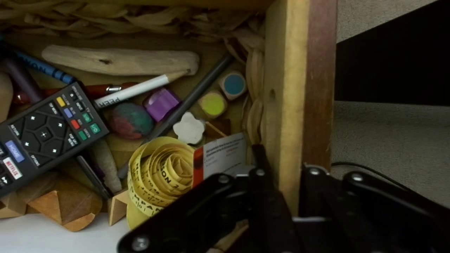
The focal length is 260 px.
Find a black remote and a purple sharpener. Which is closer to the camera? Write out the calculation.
Black remote: pixel (52, 130), depth ≈ 19.2 cm
Purple sharpener: pixel (161, 101), depth ≈ 21.4 cm
Compare the depths: 19.2 < 21.4
Closer to the camera: black remote
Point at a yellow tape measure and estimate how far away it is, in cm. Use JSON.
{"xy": [160, 171], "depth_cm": 19.6}
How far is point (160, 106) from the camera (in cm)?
21.4
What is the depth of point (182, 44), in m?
0.222
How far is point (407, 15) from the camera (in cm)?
27.7
